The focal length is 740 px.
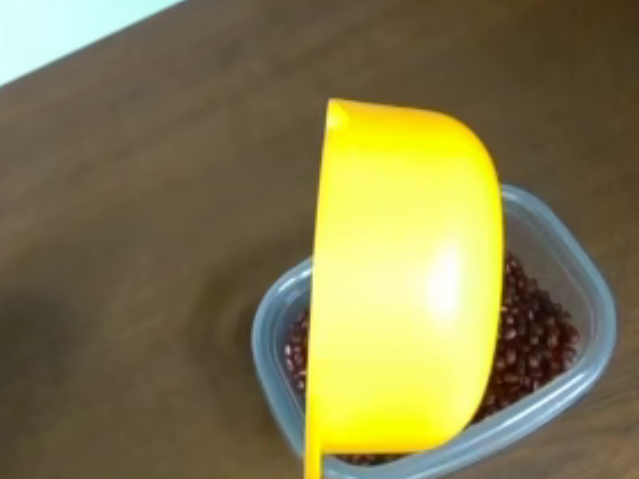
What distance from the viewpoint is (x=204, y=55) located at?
547 millimetres

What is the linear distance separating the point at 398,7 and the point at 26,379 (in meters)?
0.355

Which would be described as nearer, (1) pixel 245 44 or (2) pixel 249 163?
(2) pixel 249 163

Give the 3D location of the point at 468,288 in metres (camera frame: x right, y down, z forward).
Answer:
(0.020, 0.007, 0.101)

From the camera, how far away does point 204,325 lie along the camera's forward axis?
17.42 inches

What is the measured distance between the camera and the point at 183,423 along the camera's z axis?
0.415 m

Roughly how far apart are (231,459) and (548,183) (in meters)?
0.247

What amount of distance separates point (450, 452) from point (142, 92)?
1.159ft

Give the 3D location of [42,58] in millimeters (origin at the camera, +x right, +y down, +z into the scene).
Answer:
(-208, -136, 564)

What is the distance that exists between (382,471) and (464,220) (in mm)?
232

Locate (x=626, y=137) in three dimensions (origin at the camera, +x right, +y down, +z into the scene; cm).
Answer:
(18.9, -6.2, 45.6)

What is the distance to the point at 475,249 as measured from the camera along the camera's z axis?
0.102 m

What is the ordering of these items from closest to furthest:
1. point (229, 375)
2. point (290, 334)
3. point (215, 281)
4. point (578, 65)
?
point (290, 334)
point (229, 375)
point (215, 281)
point (578, 65)

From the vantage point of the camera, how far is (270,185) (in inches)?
19.02

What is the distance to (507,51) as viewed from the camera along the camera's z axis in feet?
1.653

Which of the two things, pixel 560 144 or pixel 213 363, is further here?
pixel 560 144

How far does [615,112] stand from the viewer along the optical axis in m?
0.467

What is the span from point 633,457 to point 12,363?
35.8 centimetres

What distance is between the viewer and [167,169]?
1.650 ft

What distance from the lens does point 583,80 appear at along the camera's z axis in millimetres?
482

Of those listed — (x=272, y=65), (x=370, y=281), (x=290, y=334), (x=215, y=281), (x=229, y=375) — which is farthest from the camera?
(x=272, y=65)

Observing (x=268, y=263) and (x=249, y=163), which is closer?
(x=268, y=263)
